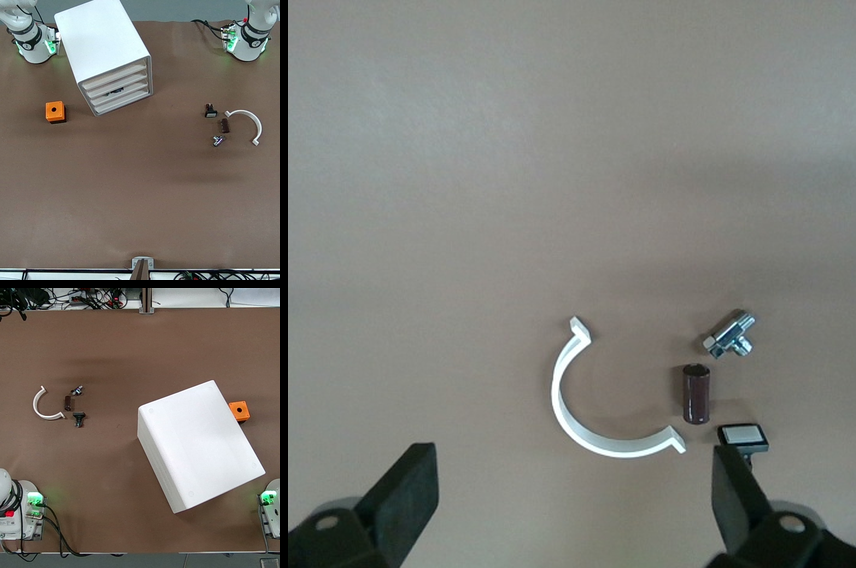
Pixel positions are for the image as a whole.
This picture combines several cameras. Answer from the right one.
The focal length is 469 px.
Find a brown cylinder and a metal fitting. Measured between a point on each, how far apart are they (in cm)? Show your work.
Brown cylinder: at (697, 397), depth ~ 50.6 cm
Metal fitting: at (733, 334), depth ~ 49.1 cm
Difference across the image ~ 7.8 cm
Depth difference = 50.6 - 49.1 = 1.5 cm
Distance = sqrt(difference across the image**2 + depth difference**2) = sqrt(7.8**2 + 1.5**2) = 7.9 cm
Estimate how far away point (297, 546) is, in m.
0.098
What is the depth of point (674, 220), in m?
0.473
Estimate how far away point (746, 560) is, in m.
0.088
